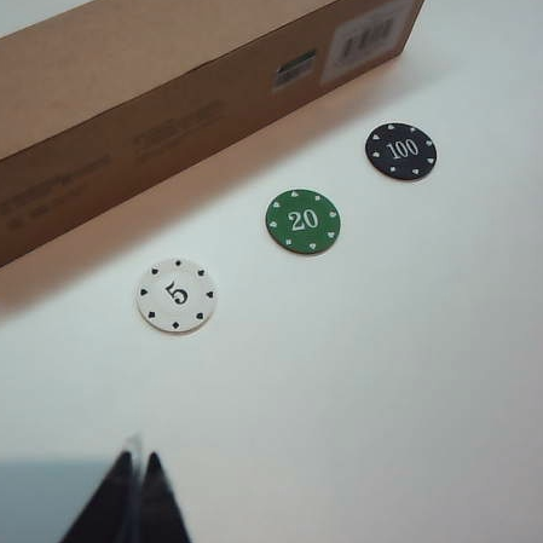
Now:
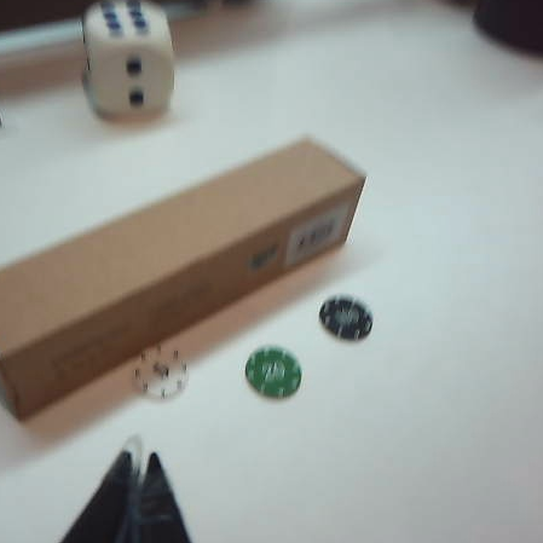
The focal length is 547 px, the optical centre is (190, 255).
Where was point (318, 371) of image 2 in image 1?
[362, 218]
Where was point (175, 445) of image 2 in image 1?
[173, 315]
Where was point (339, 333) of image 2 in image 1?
[391, 170]
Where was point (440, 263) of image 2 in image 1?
[528, 79]
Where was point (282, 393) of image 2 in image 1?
[314, 246]
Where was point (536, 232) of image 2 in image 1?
out of view
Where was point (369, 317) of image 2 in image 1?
[432, 150]
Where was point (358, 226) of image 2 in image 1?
[420, 30]
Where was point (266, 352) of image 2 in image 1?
[294, 196]
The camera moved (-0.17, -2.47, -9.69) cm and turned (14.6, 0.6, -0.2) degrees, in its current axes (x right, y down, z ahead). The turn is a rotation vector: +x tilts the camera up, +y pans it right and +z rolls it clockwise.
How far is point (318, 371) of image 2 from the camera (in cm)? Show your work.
Match in image 1: (362, 218)
Lens distortion: small
Without the rotation = (362, 218) rotated by (-14.6, -0.6, 0.2) degrees = (358, 359)
Parallax in x = 358 − 318 = 40 px
Pixels from centre = 358 − 190 = 168 px
Depth = (focal length × move right − pixels from centre × move ahead) / parallax = (547 × (-0.17) − 168 × (-9.69)) / 40 = (-92.99 − (-1627.92)) / 40 = 1534.93 / 40 = 38.4 cm
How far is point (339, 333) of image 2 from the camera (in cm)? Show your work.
Match in image 1: (391, 170)
Lens distortion: small
Without the rotation = (391, 170) rotated by (-14.6, -0.6, 0.2) degrees = (383, 311)
Parallax in x = 383 − 339 = 44 px
Pixels from centre = 383 − 190 = 193 px
Depth = (focal length × move right − pixels from centre × move ahead) / parallax = (547 × (-0.17) − 193 × (-9.69)) / 44 = (-92.99 − (-1870.17)) / 44 = 1777.18 / 44 = 40.4 cm
